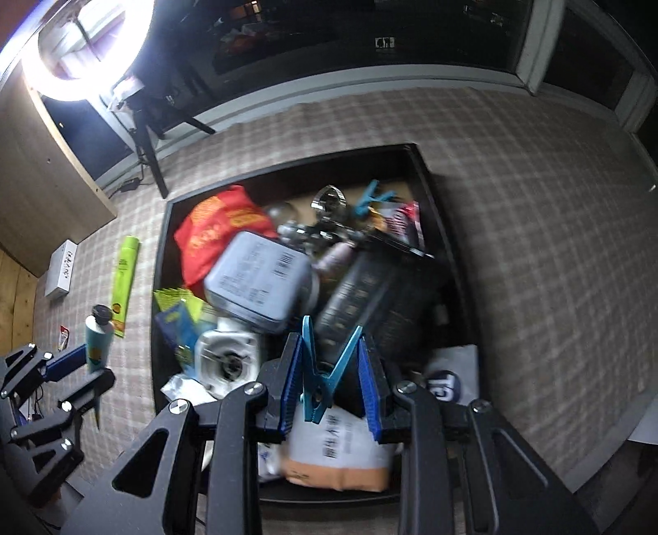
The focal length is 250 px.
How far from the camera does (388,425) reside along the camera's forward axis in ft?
0.22

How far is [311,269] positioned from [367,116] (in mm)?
282

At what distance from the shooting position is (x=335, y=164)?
25.9cm

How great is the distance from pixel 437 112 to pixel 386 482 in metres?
0.48

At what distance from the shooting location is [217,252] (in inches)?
8.03

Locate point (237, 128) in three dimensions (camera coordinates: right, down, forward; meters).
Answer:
(-0.162, -0.257, 0.369)

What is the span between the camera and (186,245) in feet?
0.73

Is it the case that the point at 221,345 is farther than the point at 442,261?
No

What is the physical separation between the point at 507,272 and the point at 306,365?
0.24m

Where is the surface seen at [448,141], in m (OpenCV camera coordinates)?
(0.169, -0.189, 0.295)

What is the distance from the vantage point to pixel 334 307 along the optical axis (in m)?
0.19

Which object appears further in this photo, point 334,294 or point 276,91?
point 276,91

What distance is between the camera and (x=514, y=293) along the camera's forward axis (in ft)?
0.72

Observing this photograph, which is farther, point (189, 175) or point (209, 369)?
point (189, 175)

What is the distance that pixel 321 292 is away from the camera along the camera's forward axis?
21.0 cm

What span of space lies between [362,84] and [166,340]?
0.49 metres

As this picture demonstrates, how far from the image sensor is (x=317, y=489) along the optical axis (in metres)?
0.16

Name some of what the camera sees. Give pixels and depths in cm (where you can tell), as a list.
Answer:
- brown wooden panel (49,177)
- pale grey sill (369,73): 35.0 cm
